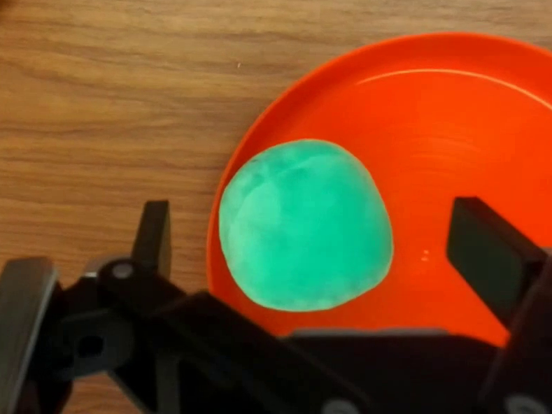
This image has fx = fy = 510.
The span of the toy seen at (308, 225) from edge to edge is 6.6 centimetres.
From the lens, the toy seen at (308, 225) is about 19.2 centimetres away.
